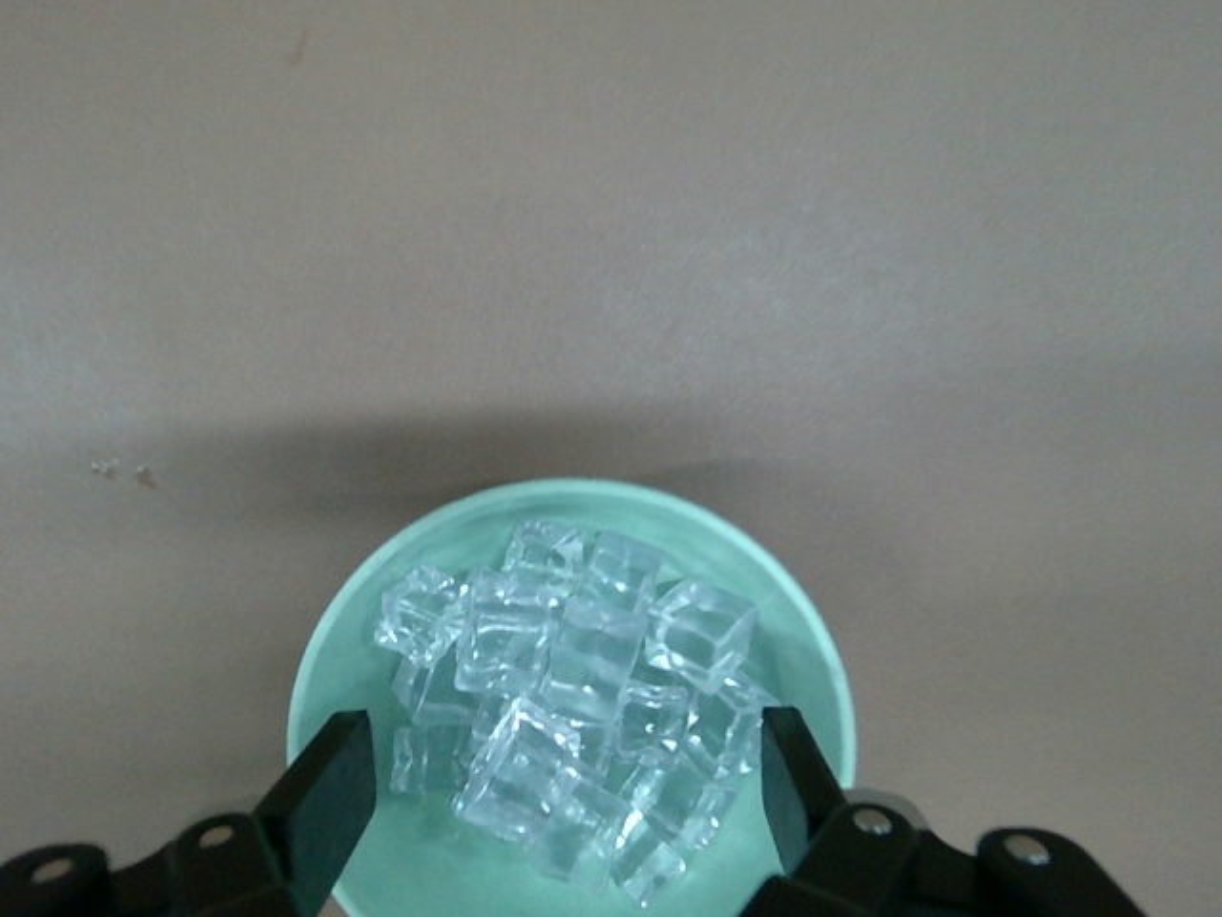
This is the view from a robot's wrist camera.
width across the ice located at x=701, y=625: 2.8 cm.
